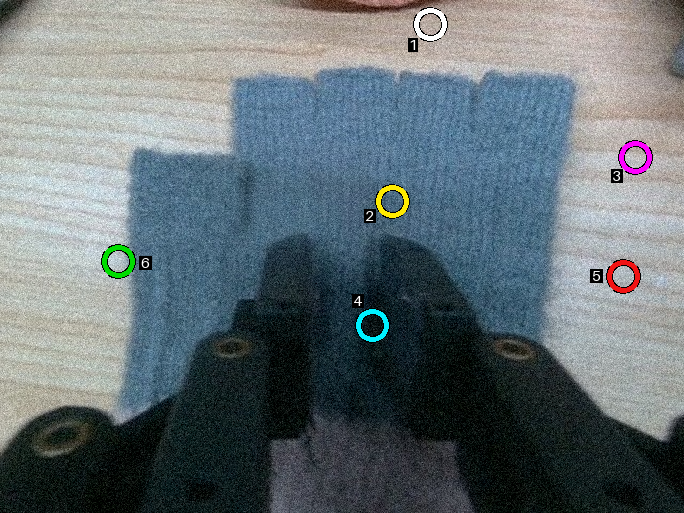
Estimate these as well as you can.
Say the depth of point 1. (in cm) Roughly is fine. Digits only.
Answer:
16
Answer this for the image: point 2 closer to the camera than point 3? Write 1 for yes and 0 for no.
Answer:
1
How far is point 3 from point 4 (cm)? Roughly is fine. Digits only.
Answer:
10
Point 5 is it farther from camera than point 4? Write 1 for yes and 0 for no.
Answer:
1
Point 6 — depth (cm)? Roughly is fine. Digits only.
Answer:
12
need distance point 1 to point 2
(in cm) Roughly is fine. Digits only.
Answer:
9
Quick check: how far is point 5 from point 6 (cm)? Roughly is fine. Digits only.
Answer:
13
